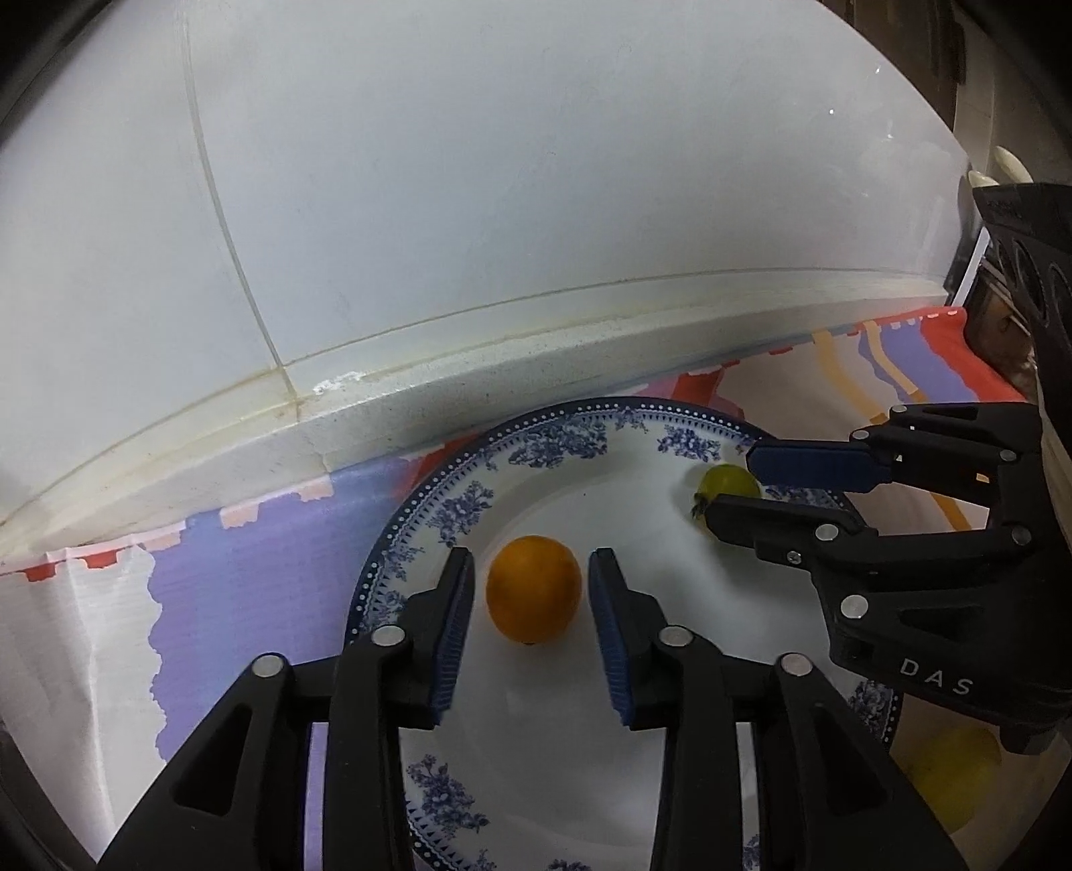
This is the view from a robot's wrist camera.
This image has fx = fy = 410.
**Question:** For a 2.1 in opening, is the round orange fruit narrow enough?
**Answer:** Yes

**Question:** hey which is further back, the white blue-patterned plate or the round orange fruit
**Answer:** white blue-patterned plate

